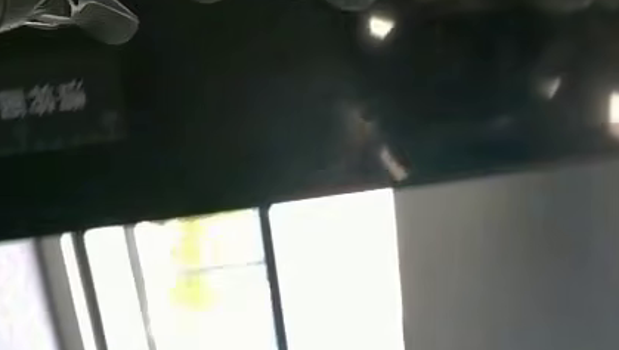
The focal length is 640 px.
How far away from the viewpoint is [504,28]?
1.107 ft

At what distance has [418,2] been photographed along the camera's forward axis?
1.073 ft

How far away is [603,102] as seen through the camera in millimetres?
355

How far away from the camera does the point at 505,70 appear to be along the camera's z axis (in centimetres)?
34.3

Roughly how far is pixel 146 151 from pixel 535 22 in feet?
0.685

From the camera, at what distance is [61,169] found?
0.323 metres

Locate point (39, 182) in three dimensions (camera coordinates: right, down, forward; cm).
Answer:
(-14.5, 0.4, 32.4)

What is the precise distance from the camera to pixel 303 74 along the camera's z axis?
325mm

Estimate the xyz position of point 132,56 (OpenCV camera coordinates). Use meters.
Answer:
(-0.090, -0.060, 0.311)

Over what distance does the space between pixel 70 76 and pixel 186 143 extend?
69 mm

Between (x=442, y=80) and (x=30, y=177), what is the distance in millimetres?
223

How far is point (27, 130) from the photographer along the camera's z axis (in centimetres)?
31.6

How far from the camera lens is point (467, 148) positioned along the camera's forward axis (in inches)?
13.87

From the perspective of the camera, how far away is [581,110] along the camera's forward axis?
13.96 inches

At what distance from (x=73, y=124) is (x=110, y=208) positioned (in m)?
0.049

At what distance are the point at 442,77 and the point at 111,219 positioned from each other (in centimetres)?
18.9

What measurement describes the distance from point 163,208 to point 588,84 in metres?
0.231

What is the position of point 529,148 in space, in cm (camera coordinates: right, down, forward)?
(11.5, -1.5, 35.8)
